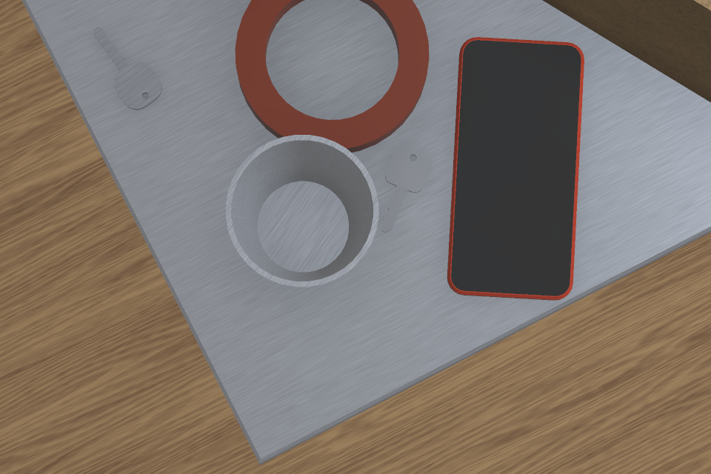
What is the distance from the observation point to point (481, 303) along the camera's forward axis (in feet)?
5.99

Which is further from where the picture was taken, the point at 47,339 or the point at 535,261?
the point at 47,339

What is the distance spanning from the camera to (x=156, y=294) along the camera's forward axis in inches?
100.71

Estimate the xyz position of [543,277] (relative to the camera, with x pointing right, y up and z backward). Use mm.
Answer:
(107, -23, -1820)

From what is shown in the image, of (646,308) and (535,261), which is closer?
(535,261)

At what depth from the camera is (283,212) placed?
5.993 feet

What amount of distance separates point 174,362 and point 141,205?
0.73 metres

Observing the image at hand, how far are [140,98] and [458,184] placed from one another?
0.19 metres

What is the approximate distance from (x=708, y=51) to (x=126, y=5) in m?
0.35

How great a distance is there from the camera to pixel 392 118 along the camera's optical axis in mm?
1812

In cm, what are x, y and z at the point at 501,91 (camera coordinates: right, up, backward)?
(8.3, 8.3, -183.0)

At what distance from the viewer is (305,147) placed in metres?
1.76

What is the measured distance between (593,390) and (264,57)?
0.81 metres

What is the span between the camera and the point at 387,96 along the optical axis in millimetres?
1813

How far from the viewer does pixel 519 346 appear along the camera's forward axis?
2.56 metres

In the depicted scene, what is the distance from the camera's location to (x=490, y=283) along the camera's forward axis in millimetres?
1820
